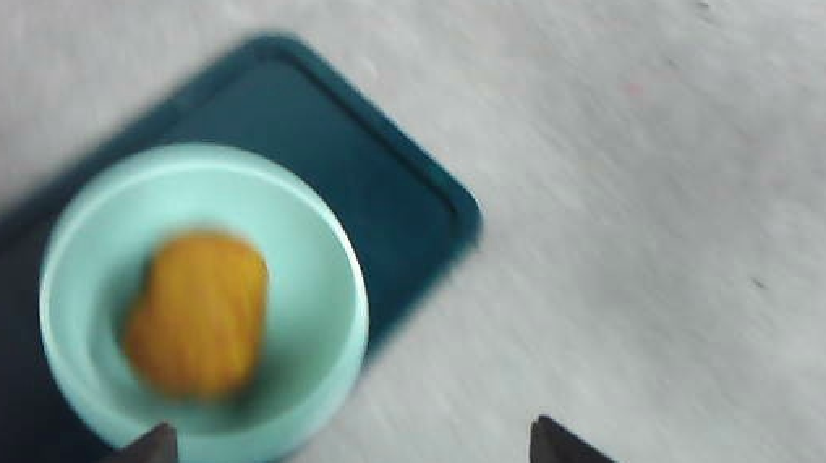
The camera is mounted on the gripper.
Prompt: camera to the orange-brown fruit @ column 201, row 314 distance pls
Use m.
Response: In this image, the depth of the orange-brown fruit @ column 201, row 314 is roughly 0.296m.

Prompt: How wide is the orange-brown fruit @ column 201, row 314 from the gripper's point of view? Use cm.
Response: For the orange-brown fruit @ column 201, row 314, the width is 5.5cm.

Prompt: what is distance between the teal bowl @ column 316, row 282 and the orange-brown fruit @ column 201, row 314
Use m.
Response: The distance of the teal bowl @ column 316, row 282 from the orange-brown fruit @ column 201, row 314 is about 0.051m.

